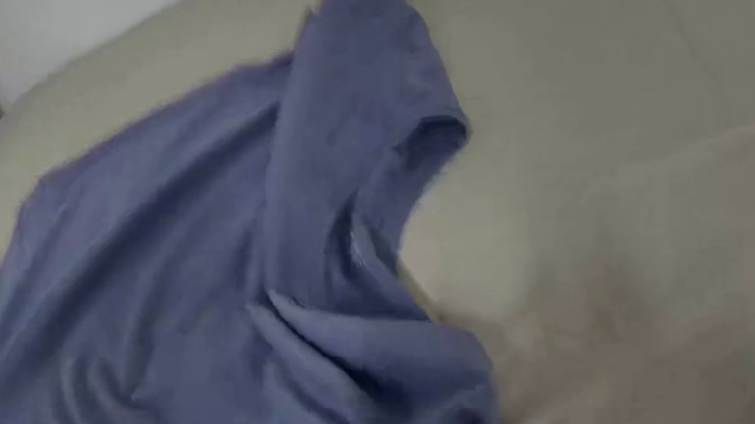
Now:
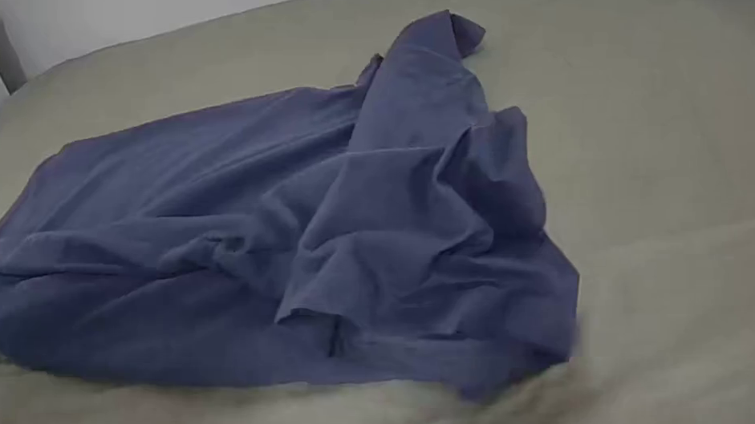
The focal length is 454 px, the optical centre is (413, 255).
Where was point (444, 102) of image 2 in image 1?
[379, 48]
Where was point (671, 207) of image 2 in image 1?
[655, 121]
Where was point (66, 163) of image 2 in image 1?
[42, 197]
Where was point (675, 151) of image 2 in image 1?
[653, 54]
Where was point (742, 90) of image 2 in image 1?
out of view
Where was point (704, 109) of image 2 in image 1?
[680, 0]
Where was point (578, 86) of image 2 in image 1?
out of view
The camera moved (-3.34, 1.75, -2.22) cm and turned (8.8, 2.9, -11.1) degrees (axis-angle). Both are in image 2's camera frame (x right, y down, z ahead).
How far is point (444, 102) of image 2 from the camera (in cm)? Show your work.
Same point in image 1: (379, 48)
Lens distortion: too large to triangulate
Estimated depth ≈ 34.2 cm
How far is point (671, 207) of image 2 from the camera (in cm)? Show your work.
Same point in image 1: (655, 121)
Lens distortion: too large to triangulate
Estimated depth ≈ 26.0 cm
